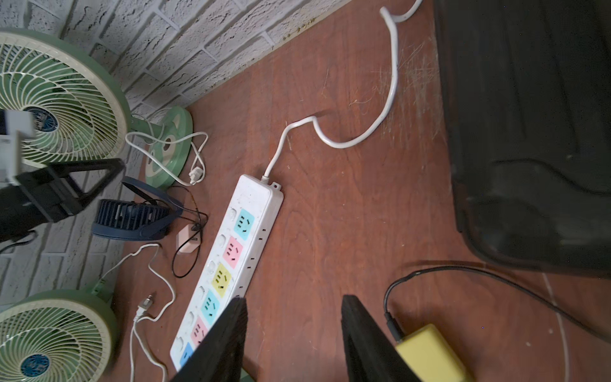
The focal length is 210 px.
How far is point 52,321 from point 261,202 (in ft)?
1.83

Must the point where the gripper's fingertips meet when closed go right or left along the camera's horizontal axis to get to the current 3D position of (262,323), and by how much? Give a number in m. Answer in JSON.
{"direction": "left", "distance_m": 0.051}

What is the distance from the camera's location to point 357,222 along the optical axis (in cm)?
24.8

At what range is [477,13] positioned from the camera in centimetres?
15.0

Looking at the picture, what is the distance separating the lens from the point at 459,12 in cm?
15.7

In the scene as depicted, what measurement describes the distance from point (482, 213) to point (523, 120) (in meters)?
0.06

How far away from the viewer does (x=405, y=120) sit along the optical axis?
0.24 meters

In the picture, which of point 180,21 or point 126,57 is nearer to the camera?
point 180,21

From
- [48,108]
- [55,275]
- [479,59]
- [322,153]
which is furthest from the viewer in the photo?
[55,275]

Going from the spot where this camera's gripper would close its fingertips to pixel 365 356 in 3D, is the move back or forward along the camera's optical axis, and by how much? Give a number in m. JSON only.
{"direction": "back", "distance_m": 0.028}

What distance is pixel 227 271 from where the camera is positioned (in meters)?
0.31

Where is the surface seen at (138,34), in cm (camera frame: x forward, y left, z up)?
(44.2, 33.1, 29.9)

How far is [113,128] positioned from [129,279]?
41.3 cm

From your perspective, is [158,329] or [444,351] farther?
[158,329]

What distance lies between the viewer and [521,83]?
128 millimetres

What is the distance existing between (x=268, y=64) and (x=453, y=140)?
369 mm

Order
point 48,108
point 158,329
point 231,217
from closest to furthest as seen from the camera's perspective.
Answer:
point 231,217
point 48,108
point 158,329

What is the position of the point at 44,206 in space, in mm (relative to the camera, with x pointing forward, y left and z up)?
(298, 354, -23)

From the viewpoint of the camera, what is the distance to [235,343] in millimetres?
80

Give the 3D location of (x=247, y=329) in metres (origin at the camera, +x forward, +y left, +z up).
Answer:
(0.316, 0.075, -0.194)

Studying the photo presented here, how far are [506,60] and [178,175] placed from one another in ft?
1.93

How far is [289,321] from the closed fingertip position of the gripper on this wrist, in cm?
21.0

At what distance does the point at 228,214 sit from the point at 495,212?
12.32 inches

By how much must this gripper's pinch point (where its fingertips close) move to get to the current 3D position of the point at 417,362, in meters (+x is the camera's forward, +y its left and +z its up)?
(0.073, -0.093, -0.076)

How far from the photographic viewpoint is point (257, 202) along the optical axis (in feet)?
1.01

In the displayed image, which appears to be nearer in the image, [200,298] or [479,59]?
[479,59]

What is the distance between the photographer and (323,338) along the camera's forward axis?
24.6 cm
